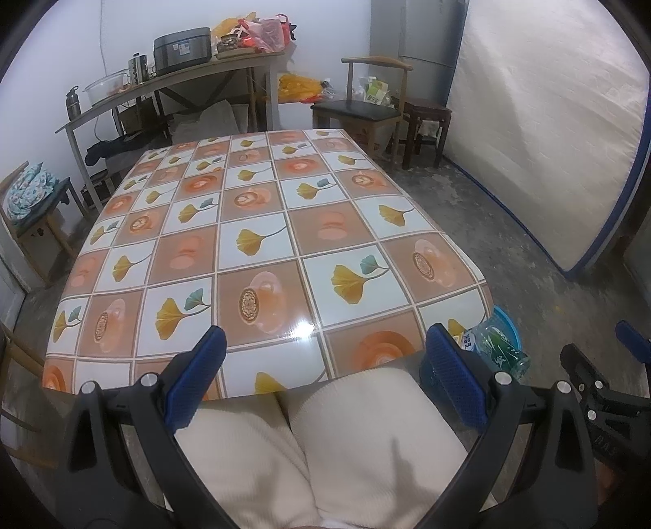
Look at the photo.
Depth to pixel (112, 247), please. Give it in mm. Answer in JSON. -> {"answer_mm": 289}
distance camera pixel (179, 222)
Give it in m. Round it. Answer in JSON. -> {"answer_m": 0.33}
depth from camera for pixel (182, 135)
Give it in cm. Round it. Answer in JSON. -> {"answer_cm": 112}
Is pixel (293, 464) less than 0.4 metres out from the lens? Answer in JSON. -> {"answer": true}
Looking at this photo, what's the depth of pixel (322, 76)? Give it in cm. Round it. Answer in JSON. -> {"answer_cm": 183}
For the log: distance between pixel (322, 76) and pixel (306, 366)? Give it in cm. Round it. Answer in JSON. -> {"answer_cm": 238}
